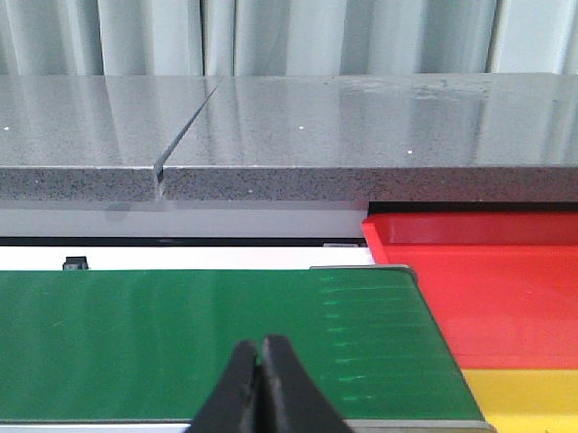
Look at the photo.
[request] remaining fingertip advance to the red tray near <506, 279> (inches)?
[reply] 14.0
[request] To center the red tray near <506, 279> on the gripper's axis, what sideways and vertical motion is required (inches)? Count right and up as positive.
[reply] 9.2, -5.5
